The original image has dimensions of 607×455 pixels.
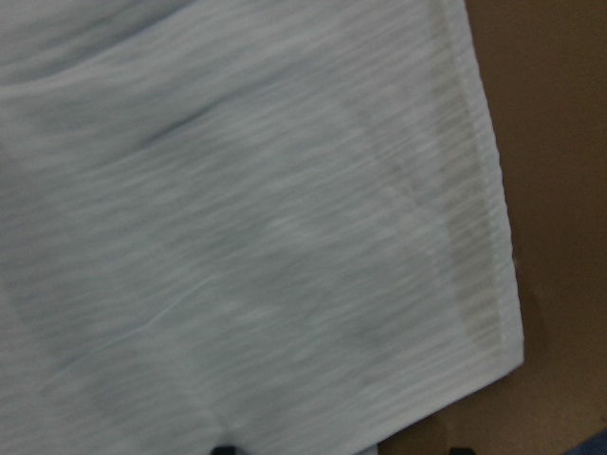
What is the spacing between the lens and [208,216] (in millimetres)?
136

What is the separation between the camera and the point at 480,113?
0.476ft

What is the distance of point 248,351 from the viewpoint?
0.138 metres

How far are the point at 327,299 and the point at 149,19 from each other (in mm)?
103

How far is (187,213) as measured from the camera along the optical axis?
0.136 meters

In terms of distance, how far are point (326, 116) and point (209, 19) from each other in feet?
0.155

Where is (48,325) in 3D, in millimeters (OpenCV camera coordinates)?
(-77, 30, 132)

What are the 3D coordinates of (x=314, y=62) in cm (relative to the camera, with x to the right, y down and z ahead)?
(0.3, -5.3, 14.1)

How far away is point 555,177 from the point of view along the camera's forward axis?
0.148m

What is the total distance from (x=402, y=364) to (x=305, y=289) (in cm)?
4.0

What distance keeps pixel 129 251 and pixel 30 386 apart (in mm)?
50

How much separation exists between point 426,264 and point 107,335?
0.102 meters

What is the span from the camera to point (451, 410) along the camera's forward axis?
14.5 cm

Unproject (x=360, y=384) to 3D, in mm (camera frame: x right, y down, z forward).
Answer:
(18, 51, 140)

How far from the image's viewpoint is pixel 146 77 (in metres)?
0.134

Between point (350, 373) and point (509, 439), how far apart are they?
6.0cm

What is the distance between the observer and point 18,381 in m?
0.132

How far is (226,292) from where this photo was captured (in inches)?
5.39
